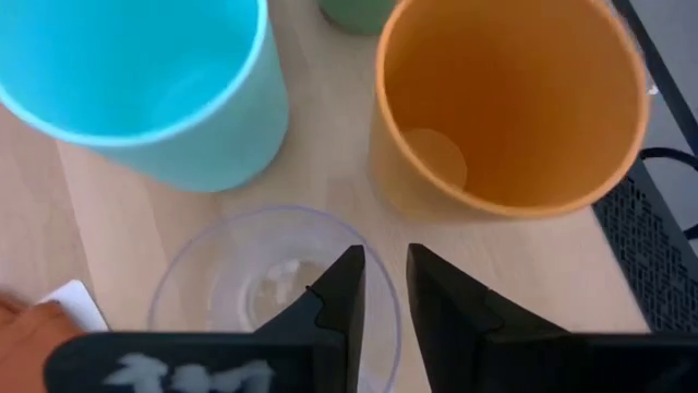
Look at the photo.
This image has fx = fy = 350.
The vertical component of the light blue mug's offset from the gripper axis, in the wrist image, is 2.0 inches up.
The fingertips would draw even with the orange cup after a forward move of 2.3 inches.
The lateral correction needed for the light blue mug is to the left.
